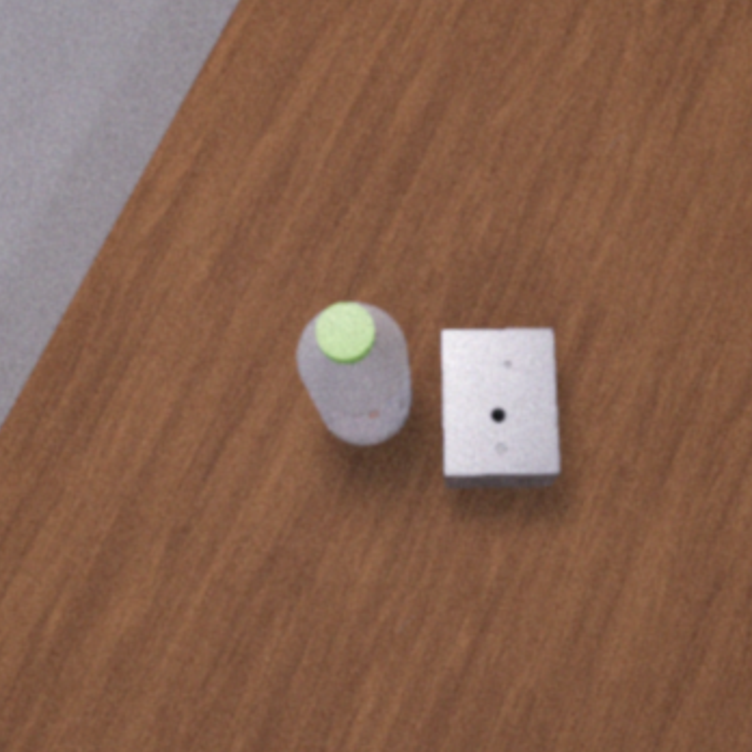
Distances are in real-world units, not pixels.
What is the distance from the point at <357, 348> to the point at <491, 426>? 13 cm
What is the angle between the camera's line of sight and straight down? 14 deg
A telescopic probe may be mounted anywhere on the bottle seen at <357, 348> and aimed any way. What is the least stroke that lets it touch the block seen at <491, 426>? 2 cm
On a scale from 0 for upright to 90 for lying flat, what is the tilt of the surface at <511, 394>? 90 deg
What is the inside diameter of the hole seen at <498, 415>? 1 cm
